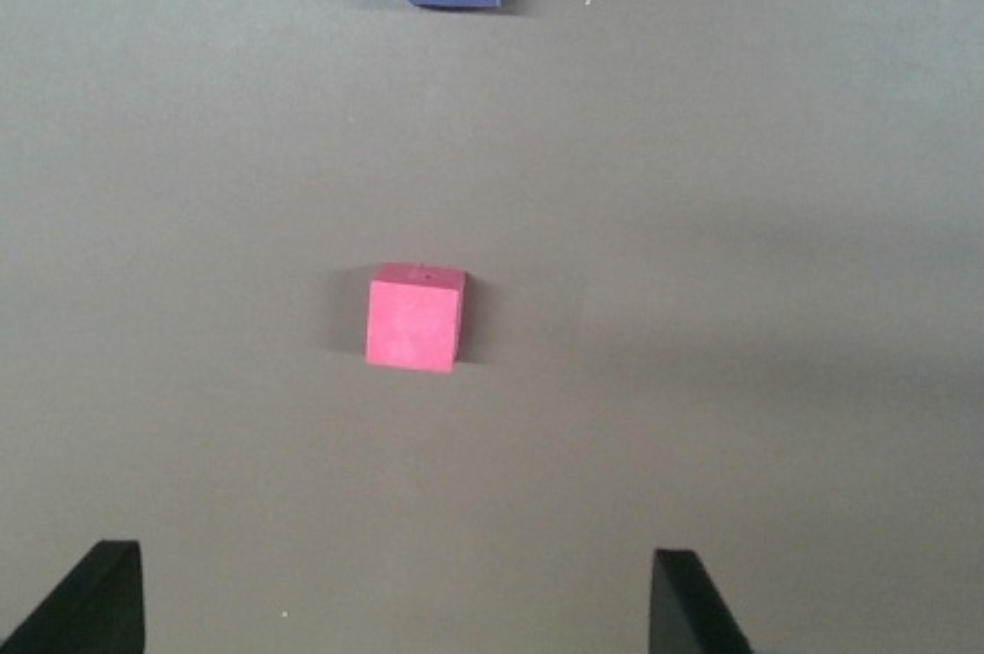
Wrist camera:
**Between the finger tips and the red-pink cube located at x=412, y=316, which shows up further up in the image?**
the red-pink cube located at x=412, y=316

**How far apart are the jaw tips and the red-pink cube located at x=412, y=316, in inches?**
16.5 in

